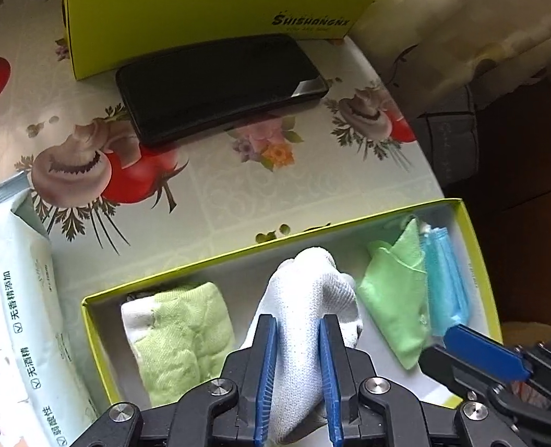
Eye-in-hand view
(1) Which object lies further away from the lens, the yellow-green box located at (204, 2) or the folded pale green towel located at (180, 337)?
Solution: the yellow-green box
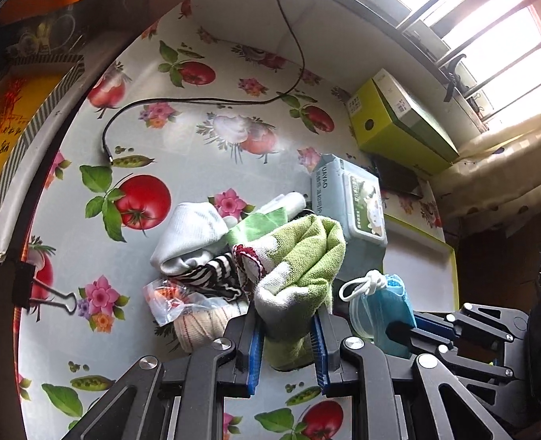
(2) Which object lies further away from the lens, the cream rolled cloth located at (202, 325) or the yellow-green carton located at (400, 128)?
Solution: the yellow-green carton
